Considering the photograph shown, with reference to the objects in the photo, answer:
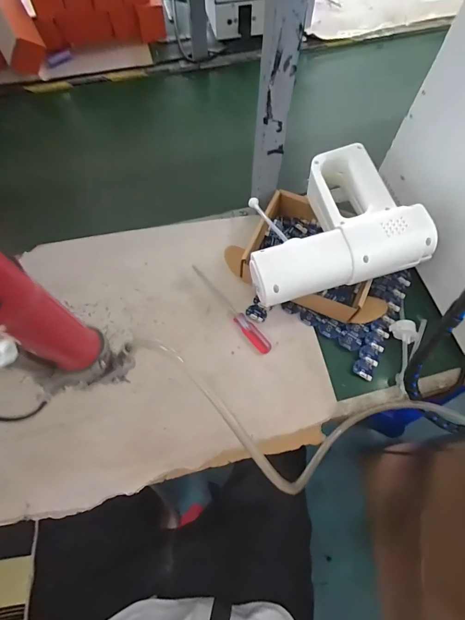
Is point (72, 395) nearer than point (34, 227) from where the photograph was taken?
Yes

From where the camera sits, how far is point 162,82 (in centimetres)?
74.8

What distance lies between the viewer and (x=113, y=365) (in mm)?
303

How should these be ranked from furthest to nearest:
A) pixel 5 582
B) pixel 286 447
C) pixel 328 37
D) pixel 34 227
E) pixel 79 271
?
pixel 5 582
pixel 328 37
pixel 34 227
pixel 79 271
pixel 286 447

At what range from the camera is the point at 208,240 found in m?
0.52

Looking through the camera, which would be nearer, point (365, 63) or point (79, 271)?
point (79, 271)

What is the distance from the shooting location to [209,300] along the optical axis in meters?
0.48

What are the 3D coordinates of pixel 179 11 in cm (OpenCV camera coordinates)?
(-13.5, -75.7, 85.9)

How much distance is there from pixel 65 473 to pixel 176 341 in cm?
20.8

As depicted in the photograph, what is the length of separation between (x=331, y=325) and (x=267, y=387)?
0.406ft

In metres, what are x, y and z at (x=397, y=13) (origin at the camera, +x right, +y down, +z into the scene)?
(0.396, -0.711, 0.810)

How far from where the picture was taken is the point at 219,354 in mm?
454

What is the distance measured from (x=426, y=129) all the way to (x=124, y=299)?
45.6 centimetres

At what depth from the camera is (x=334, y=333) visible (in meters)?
0.46

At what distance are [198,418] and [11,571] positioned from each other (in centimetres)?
88.6

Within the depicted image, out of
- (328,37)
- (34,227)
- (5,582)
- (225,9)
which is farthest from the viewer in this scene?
(5,582)

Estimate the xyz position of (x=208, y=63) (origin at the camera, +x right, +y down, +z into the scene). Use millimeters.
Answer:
(-54, -547, 751)

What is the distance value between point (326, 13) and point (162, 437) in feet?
3.33

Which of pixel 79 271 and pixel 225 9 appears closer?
pixel 79 271

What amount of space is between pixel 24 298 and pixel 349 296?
39.6 cm

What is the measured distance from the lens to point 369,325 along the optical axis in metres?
0.46

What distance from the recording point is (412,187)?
470 mm

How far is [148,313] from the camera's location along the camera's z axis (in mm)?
484
